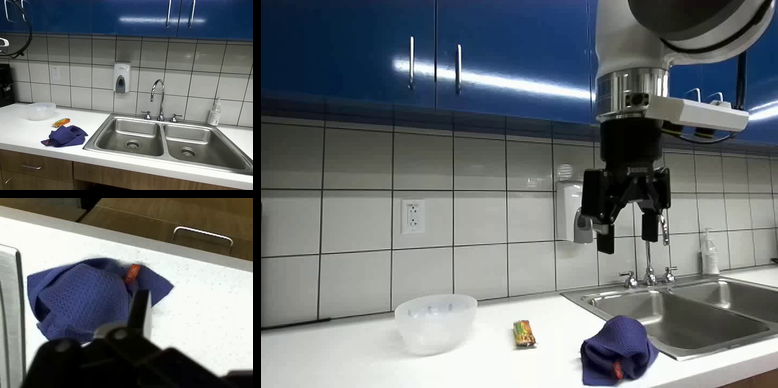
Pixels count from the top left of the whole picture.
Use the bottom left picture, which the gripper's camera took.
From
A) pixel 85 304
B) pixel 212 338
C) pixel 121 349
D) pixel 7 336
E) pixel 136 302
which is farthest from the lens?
pixel 7 336

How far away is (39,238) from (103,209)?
0.168 meters

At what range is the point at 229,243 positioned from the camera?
558 millimetres

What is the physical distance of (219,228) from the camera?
612mm

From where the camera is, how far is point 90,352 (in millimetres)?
120

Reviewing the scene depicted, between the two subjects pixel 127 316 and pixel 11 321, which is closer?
pixel 127 316

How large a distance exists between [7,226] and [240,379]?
43.2 centimetres

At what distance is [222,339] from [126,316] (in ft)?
0.519

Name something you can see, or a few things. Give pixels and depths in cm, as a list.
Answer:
- sink [12, 307]: 53.3 cm
- small red tag [131, 274]: 44.8 cm
- blue towel [80, 298]: 41.5 cm
- drawer [148, 225]: 57.2 cm

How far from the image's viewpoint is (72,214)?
54.3 cm

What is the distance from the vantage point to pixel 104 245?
449mm

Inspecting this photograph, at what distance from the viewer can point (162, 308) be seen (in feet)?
1.598

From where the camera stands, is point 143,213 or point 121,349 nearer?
point 121,349

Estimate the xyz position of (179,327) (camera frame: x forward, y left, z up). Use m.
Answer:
(0.498, -0.081, -0.053)

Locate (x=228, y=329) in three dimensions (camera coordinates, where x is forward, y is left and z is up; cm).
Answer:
(48.1, -15.4, -5.6)

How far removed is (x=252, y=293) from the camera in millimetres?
441

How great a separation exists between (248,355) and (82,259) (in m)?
0.292

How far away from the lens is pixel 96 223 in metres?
0.536
